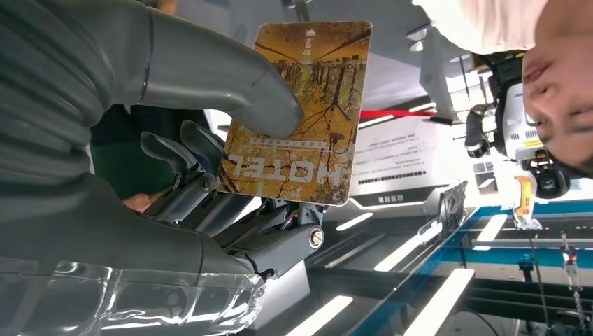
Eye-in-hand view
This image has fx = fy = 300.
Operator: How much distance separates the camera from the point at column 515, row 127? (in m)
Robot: 1.505 m, roughly.
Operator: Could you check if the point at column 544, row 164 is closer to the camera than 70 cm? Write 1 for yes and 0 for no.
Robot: 0
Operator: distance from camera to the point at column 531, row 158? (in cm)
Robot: Roughly 150.6 cm.
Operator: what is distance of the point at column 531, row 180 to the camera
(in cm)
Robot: Roughly 147.1 cm.
